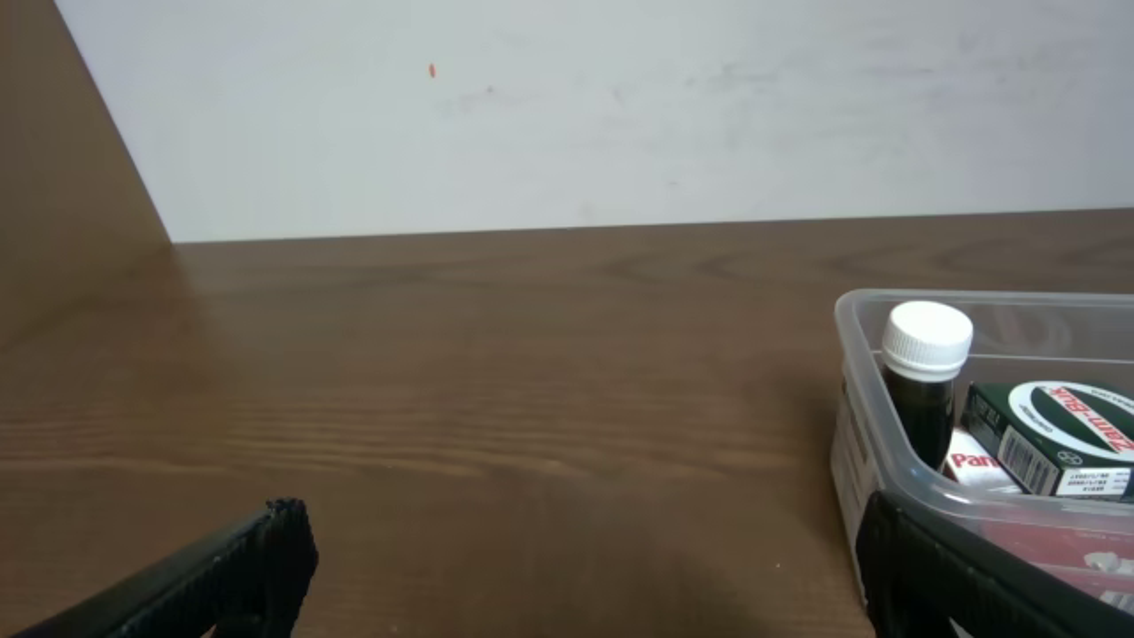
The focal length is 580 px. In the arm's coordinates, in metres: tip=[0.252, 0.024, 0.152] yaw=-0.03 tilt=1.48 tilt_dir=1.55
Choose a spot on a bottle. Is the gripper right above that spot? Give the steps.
Bottle: pixel (927, 337)
Spot straight below the gripper: below the image
Error right in the image: about 0.132 m
Error up in the image: about 0.119 m
Image right, in the arm's axes = (cos(yaw), sin(yaw)) = (cos(-0.03), sin(-0.03)) = (1.000, -0.030)
Image up, in the arm's axes = (-sin(yaw), cos(yaw)) = (0.030, 1.000)
Move = error right * image right + error up * image up = 0.132 * (1.000, -0.030) + 0.119 * (0.030, 1.000) = (0.136, 0.115) m
Target = tip + move = (0.252, 0.024) + (0.136, 0.115) = (0.388, 0.139) m
Length of the move = sqrt(0.136^2 + 0.115^2) = 0.178 m
Lined up (within 0.02 m)? 0.178 >= 0.02, so no
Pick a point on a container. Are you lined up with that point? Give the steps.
Container: pixel (1056, 337)
Spot straight below the gripper: below the image
Error right in the image: about 0.228 m
Error up in the image: about 0.166 m
Image right, in the arm's axes = (cos(yaw), sin(yaw)) = (cos(-0.03), sin(-0.03)) = (1.000, -0.030)
Image up, in the arm's axes = (-sin(yaw), cos(yaw)) = (0.030, 1.000)
Move = error right * image right + error up * image up = 0.228 * (1.000, -0.030) + 0.166 * (0.030, 1.000) = (0.233, 0.159) m
Target = tip + move = (0.252, 0.024) + (0.233, 0.159) = (0.485, 0.183) m
Length of the move = sqrt(0.233^2 + 0.159^2) = 0.282 m
Lined up (within 0.02 m)? 0.282 >= 0.02, so no
